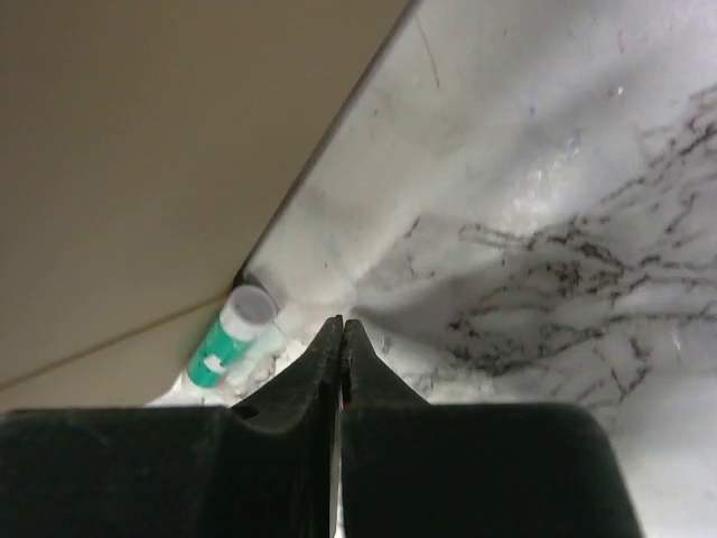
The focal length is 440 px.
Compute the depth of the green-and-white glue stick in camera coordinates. around 17.6 cm
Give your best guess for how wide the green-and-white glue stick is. around 1.7 cm
